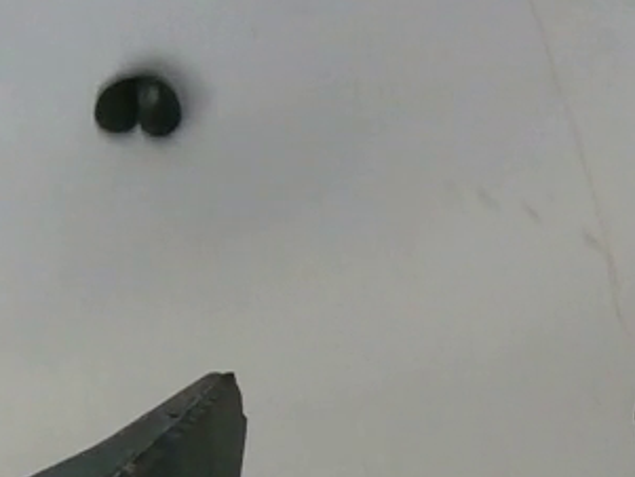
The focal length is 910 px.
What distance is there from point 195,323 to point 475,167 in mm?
106

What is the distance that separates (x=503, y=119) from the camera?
26.9 cm

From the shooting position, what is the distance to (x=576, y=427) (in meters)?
0.263

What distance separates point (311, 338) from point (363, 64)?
0.287 ft

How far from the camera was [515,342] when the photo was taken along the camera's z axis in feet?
0.883

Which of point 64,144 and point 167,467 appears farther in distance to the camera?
point 64,144

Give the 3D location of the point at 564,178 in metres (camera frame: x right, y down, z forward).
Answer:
(0.074, -0.018, 0.264)

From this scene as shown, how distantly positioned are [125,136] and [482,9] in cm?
12.4

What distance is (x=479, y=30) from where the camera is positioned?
0.272 m

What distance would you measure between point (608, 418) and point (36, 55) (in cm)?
22.2

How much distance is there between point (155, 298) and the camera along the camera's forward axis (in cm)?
31.1

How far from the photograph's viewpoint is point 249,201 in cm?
29.8

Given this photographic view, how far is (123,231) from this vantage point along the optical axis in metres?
0.314

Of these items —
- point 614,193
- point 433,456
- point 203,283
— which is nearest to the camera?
point 614,193

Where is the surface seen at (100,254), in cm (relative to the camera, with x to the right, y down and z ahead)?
(-7.1, 0.6, 31.8)

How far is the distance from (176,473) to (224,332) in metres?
0.190

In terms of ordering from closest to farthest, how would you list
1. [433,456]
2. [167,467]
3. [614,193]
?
[167,467], [614,193], [433,456]

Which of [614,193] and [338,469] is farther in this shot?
[338,469]

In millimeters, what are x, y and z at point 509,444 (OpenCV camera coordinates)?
(59, 63, 270)

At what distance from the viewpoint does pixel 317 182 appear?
11.43 inches

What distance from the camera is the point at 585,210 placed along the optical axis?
10.29 inches

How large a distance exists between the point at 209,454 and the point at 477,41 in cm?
18.1
